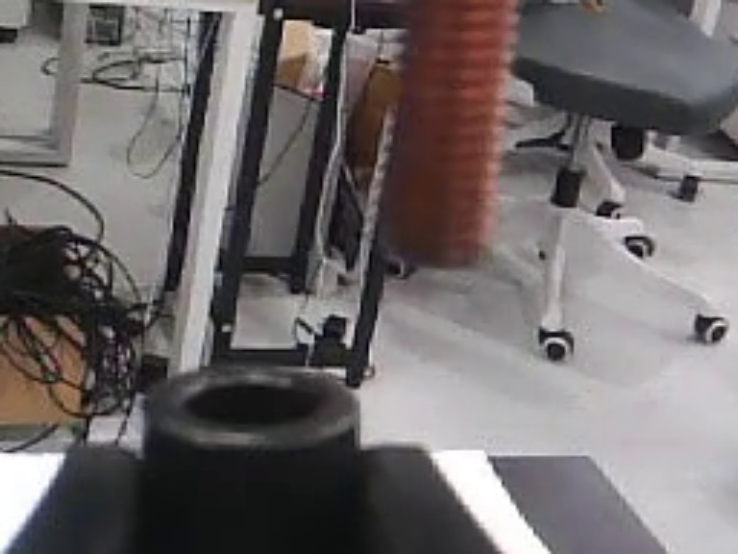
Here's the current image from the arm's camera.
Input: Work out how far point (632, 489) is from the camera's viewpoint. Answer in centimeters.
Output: 229.3 centimeters
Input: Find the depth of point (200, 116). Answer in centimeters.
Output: 218.6 centimeters
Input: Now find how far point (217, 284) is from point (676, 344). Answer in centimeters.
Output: 100.9 centimeters
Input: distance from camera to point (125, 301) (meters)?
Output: 2.231 meters
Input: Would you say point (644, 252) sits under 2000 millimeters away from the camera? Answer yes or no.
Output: no
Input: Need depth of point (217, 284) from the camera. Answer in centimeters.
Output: 222.8 centimeters
